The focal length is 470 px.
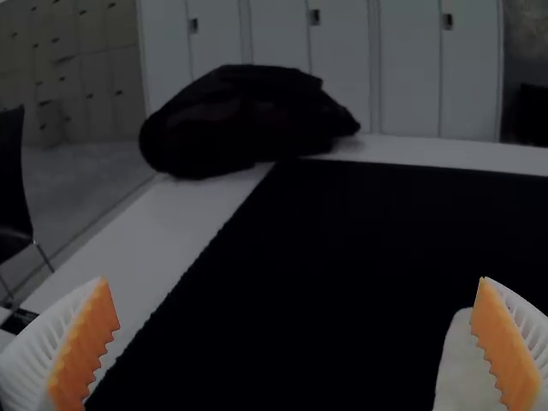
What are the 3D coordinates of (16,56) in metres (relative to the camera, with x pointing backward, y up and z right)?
(-3.852, 1.669, -3.001)

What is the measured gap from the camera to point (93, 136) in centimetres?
406.5

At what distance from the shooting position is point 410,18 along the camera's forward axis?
10.257 ft

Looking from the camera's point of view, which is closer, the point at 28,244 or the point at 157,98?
the point at 28,244

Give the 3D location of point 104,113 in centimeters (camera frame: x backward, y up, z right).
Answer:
(-393.7, 92.8, -180.0)

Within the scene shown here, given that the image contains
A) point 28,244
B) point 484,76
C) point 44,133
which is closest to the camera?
point 28,244

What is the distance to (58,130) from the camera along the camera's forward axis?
13.457ft

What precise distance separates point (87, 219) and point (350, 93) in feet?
6.957

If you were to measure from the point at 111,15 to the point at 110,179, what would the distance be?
5.118 feet

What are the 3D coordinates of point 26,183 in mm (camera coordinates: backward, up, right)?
(-3218, 246, -2204)

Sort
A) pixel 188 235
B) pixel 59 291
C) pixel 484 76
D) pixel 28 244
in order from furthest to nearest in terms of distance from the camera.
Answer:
1. pixel 484 76
2. pixel 28 244
3. pixel 188 235
4. pixel 59 291

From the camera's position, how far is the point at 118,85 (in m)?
3.786

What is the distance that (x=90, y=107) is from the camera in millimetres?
3938

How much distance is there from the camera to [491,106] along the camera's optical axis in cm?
326.5

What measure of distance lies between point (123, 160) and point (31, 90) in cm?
166.5

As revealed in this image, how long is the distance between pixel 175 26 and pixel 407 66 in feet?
6.133

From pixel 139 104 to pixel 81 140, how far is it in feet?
2.680

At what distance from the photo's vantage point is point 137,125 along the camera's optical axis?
12.882 feet

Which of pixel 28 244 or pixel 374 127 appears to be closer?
pixel 28 244

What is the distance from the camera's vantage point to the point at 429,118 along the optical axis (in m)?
3.437

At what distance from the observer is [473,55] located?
123.20 inches

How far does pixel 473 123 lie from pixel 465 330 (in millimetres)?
3272

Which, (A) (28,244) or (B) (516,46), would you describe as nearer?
(A) (28,244)
